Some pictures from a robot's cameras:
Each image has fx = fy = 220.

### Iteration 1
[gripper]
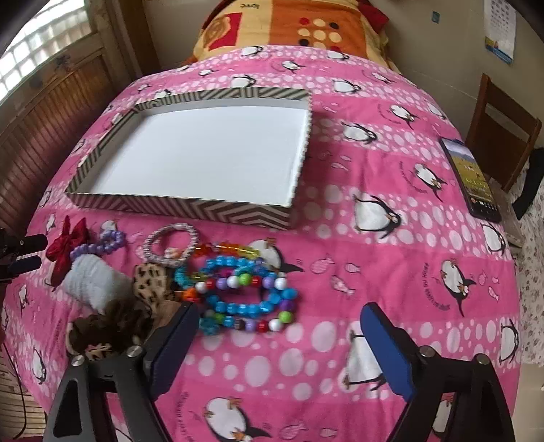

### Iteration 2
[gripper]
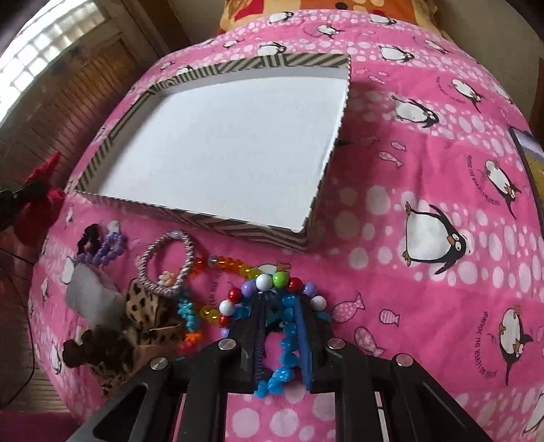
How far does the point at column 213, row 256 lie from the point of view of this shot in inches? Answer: Around 6.2 in.
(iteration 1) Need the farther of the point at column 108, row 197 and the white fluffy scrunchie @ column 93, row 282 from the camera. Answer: I'd go with the point at column 108, row 197.
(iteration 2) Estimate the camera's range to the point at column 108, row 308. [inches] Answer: It's roughly 5.1 in from the lens.
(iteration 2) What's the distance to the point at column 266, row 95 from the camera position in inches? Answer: Depth: 9.2 in.
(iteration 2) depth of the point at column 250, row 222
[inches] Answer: The point at column 250, row 222 sits about 4.7 in away.
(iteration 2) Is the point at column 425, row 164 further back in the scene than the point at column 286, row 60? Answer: no
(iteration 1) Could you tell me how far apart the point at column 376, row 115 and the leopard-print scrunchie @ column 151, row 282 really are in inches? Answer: They're about 14.9 in apart.
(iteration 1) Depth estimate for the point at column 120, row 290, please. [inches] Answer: That's 5.9 in.
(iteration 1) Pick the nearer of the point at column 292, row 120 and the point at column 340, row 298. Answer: The point at column 340, row 298 is closer to the camera.
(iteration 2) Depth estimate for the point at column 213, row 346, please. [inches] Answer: About 2.8 in from the camera.
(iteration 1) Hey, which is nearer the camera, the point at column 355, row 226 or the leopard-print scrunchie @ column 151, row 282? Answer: Should be the leopard-print scrunchie @ column 151, row 282.
